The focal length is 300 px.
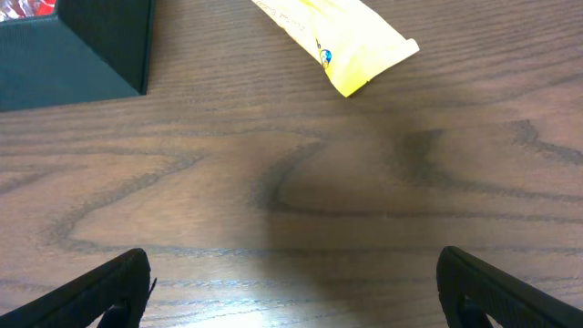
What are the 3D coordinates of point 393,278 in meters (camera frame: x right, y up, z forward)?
(0.060, -0.066, 0.169)

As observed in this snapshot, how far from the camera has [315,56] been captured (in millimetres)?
210

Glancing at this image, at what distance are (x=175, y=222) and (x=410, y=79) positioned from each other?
0.186m

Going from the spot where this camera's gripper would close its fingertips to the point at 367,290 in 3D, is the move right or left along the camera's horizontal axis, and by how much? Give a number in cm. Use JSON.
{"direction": "right", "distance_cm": 4.5}

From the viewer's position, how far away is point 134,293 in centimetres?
9.0

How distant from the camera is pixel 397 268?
0.559 feet

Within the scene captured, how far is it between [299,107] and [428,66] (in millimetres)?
96

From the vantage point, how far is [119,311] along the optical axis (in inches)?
3.41

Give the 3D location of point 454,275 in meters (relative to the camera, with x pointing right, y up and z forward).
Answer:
(0.046, -0.032, 0.082)

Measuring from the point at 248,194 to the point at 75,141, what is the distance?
136mm

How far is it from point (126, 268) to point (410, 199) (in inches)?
6.12

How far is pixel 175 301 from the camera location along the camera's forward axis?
175 millimetres

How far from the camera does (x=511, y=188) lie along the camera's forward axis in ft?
0.585

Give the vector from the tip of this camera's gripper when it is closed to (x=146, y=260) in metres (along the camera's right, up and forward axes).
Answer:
(-0.048, 0.002, 0.004)

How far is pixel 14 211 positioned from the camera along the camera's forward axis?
200 millimetres

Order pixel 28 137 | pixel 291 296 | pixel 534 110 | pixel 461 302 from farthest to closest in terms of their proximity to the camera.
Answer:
pixel 28 137 → pixel 534 110 → pixel 291 296 → pixel 461 302

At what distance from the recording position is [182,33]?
0.235m

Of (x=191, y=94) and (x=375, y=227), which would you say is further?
(x=191, y=94)

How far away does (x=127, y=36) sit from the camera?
20.6 centimetres

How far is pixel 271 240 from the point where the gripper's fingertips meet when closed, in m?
0.088

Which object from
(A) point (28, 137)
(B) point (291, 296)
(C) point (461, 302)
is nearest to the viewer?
(C) point (461, 302)

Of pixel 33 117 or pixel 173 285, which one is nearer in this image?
pixel 173 285

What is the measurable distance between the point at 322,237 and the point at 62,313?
134 mm

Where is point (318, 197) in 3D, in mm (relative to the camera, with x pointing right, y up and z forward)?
(19, -22, 187)

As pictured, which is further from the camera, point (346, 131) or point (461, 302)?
point (346, 131)

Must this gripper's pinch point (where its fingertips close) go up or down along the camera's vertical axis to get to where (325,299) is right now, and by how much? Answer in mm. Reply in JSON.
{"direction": "down", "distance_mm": 43}

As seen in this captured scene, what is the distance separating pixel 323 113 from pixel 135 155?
13.4 centimetres
